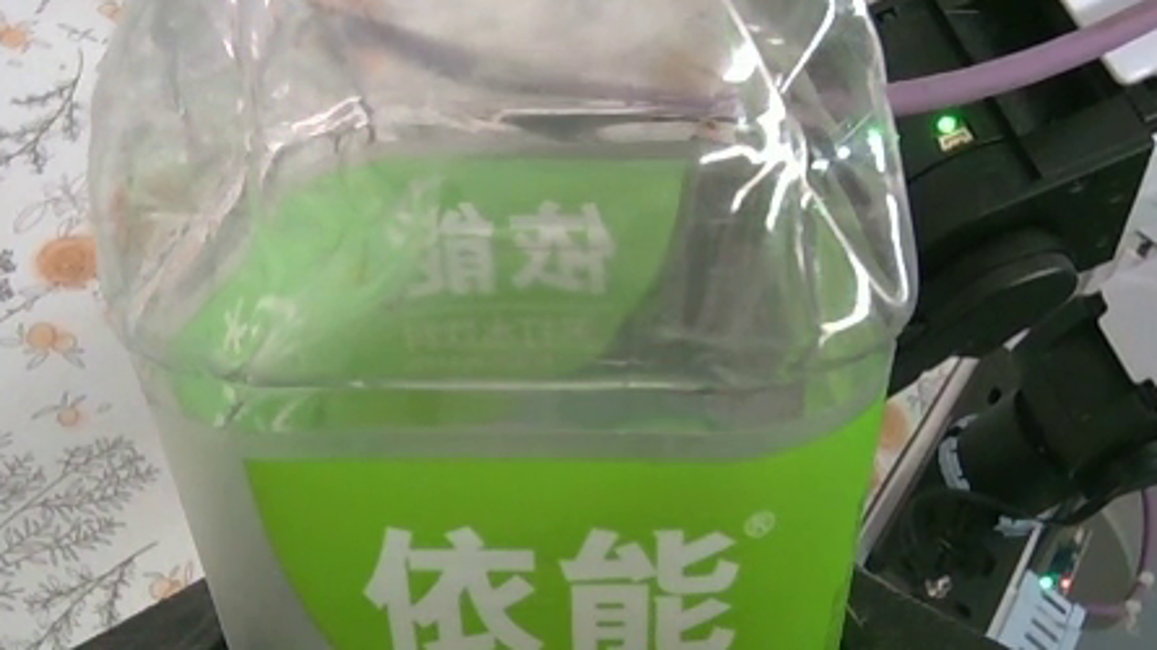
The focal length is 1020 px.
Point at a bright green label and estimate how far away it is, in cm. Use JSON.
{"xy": [609, 633], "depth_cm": 7.2}
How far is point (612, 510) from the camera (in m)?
0.067
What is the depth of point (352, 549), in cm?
6.9
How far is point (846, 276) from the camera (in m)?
0.069
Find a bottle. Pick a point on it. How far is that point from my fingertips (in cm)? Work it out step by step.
Where the fingertips would meet: at (552, 515), depth ≈ 14.9 cm
Bottle: at (497, 204), depth ≈ 6.3 cm
Ahead = object depth - fingertip depth = 6.3 - 14.9 = -8.6 cm
Right of the fingertips ≈ -0.4 cm
Down from the fingertips ≈ -3.0 cm
Total distance = √(ahead² + right² + down²) = √((-8.6)² + (-0.4)² + (-3.0)²) = 9.1 cm
